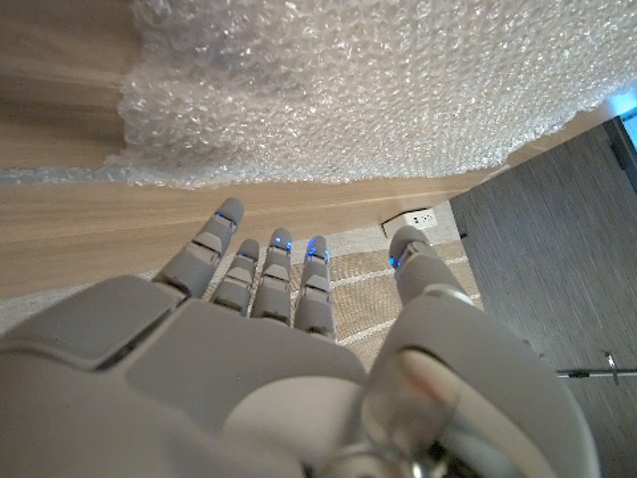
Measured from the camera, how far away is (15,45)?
10.2 cm

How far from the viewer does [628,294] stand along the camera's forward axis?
1.45 m

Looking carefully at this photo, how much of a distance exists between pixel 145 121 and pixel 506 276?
6.637 ft

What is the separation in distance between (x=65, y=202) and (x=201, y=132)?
0.11 meters

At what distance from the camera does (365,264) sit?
2.288 ft

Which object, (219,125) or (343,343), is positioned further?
(343,343)

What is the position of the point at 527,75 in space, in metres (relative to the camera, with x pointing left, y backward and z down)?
(-0.168, -0.246, -0.121)

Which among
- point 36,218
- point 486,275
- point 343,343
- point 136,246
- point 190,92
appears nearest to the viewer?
point 190,92

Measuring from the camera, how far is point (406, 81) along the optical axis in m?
0.19

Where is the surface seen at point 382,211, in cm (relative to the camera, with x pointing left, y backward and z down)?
(-13.6, -63.2, -5.3)

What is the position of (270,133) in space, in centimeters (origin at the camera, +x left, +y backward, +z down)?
(3.3, -20.0, -6.5)

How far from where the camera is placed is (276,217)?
403mm

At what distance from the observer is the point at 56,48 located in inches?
4.24

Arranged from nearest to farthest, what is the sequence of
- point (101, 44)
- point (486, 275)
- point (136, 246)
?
point (101, 44) → point (136, 246) → point (486, 275)

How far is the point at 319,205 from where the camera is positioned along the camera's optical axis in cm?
41.8

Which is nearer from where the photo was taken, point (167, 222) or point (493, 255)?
point (167, 222)

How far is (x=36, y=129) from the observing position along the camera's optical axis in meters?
0.14

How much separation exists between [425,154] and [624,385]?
197.5 centimetres

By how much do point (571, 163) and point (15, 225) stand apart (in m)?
2.02

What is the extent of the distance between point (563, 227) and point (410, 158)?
1.70 m

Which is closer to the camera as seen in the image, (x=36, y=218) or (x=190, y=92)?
(x=190, y=92)

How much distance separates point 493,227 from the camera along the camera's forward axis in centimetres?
178.0

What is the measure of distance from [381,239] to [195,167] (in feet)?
2.01
